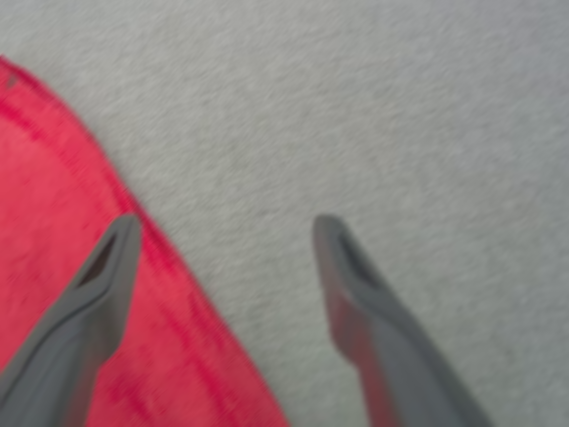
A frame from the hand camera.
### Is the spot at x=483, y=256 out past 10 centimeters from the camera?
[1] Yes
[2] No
1

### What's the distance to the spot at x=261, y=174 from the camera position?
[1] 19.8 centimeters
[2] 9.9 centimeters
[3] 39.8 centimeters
1

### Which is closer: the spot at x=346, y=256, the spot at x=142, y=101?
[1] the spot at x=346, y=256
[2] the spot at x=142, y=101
1

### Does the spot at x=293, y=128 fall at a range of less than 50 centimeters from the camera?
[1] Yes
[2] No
1

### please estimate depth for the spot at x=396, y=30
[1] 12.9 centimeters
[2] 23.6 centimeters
2

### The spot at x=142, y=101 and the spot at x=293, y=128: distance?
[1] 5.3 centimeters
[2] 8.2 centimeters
2

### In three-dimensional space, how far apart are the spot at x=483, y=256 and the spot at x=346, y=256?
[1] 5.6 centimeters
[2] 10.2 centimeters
2

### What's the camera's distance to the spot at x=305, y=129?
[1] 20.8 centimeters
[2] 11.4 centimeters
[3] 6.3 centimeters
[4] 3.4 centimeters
1

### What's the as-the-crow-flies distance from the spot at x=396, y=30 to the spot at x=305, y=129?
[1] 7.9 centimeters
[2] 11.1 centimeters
1

